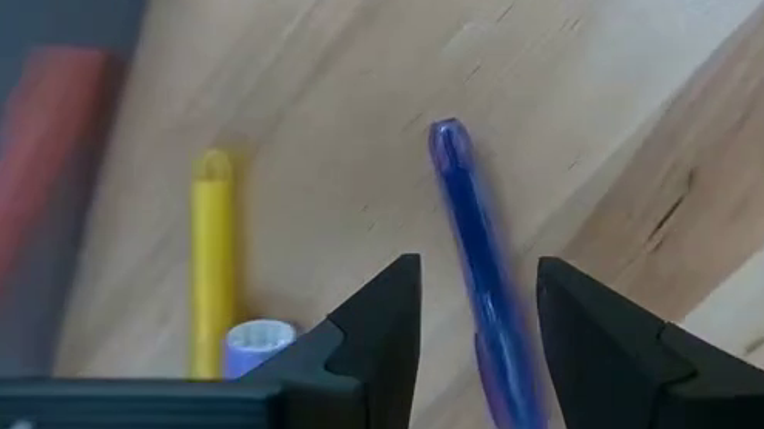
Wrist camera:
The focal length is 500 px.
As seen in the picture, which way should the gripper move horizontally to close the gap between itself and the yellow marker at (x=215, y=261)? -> left
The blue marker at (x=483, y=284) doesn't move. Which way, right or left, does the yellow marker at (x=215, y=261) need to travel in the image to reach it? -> right
